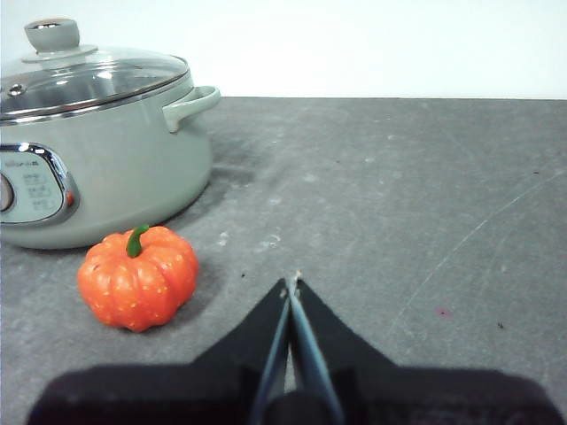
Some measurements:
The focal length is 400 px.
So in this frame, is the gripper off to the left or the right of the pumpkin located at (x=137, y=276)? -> Right
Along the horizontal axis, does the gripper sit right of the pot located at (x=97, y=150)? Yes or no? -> Yes
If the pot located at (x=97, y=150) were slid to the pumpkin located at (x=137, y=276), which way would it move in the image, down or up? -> Down
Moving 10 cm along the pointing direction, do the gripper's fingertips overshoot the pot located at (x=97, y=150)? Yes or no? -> No
